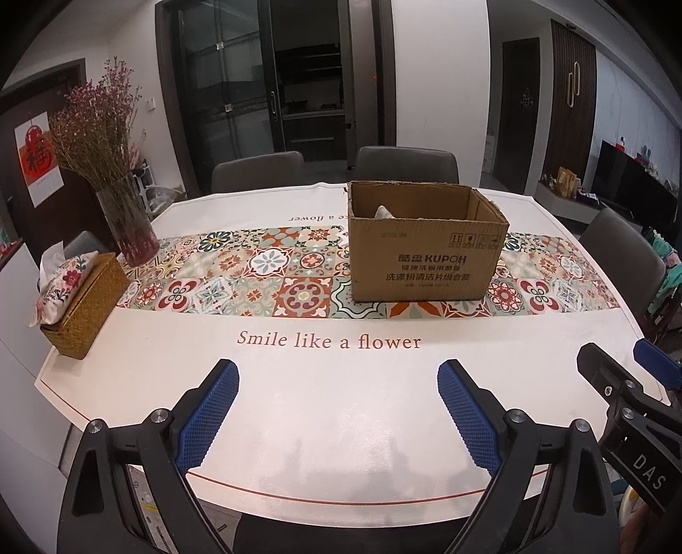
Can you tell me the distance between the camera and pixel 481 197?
1.289 feet

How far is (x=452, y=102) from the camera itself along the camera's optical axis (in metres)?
1.169

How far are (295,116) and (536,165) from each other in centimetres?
303.7

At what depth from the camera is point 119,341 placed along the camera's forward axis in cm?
38.7

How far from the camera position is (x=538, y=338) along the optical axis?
0.342 metres

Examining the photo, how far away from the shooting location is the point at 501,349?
1.111 feet

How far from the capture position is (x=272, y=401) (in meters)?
0.313

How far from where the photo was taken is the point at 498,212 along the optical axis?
13.41 inches

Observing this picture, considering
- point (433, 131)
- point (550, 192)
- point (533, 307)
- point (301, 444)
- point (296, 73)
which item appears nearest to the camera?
point (301, 444)

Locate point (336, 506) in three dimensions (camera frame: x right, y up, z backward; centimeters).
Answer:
(-0.1, -23.2, -21.1)

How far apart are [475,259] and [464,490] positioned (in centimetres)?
31.6

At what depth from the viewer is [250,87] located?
4.248ft

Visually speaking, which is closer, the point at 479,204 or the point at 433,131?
the point at 479,204

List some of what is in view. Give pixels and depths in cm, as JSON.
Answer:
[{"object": "white desk", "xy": [341, 405], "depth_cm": 30.5}]

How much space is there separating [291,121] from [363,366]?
364.3 centimetres

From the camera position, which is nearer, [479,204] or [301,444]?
[301,444]

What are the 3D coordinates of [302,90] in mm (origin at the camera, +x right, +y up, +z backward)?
(-507, 2871, -2961)

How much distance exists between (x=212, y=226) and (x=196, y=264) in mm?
189
